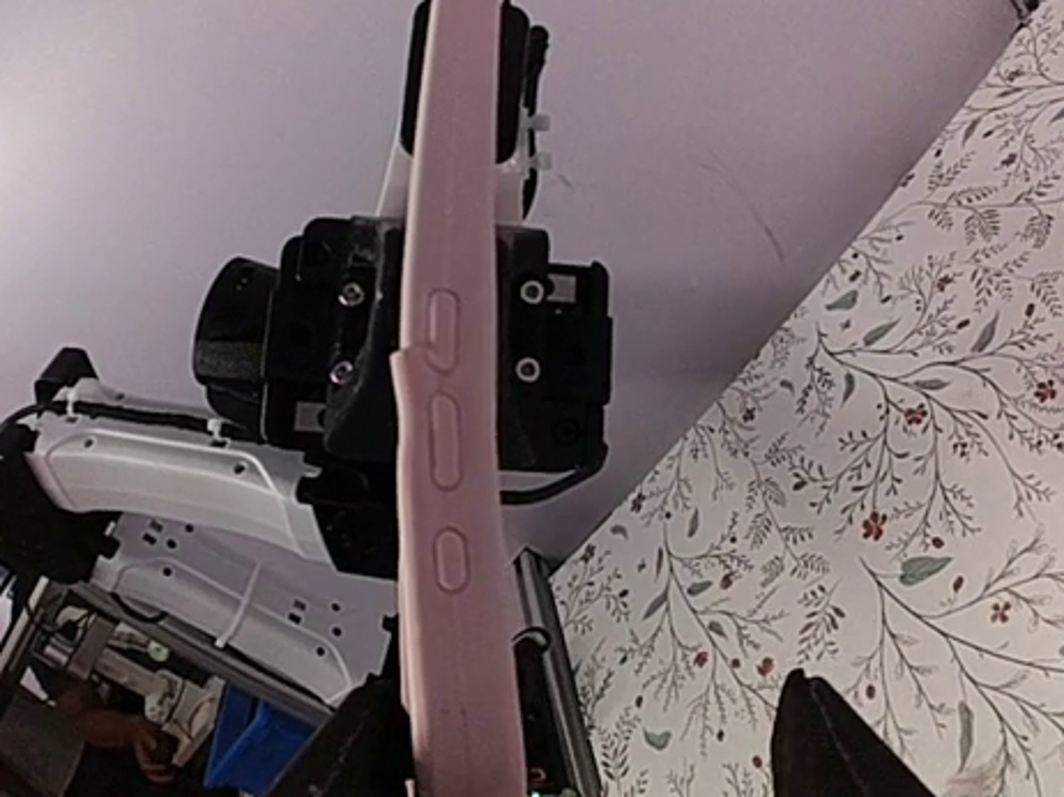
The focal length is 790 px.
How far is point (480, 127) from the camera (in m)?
0.11
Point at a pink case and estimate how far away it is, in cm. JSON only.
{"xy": [457, 588], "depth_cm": 8.6}
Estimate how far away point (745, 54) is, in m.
0.63
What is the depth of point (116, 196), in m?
0.57
